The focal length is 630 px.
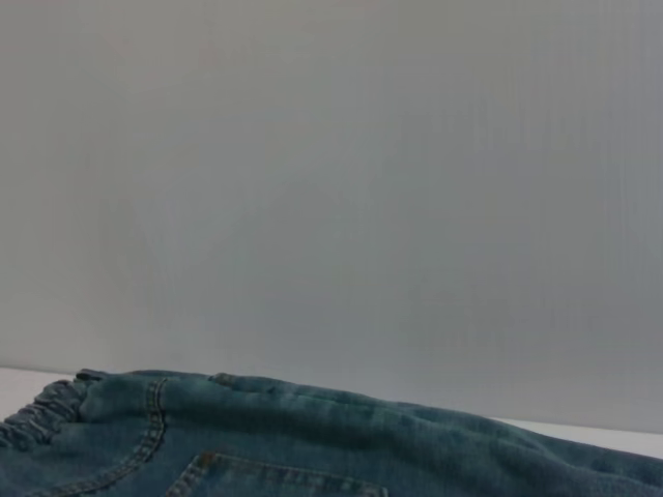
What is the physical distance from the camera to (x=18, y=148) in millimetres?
459

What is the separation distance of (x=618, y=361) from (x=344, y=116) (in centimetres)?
21.1

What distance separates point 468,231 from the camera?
0.37 metres

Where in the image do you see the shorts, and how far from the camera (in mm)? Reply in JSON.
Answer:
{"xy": [311, 445], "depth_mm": 345}

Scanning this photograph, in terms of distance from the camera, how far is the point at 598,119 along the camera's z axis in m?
0.32

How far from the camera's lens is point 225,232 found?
42.5 cm

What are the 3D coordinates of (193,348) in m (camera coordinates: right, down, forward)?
(-0.108, 0.073, 0.468)

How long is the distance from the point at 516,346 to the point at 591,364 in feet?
0.14

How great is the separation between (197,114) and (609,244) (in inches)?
10.16

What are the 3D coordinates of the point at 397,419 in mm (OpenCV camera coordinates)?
(32, 92, 341)

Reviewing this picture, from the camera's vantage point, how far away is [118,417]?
0.38m

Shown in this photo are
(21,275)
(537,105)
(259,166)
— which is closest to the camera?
(537,105)

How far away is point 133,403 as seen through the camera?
0.38 meters

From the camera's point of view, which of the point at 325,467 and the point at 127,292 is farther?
the point at 127,292

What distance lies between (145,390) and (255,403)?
7.2cm

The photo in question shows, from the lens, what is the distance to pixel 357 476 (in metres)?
0.33

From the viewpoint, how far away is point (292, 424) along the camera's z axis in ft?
1.16

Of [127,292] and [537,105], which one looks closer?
[537,105]
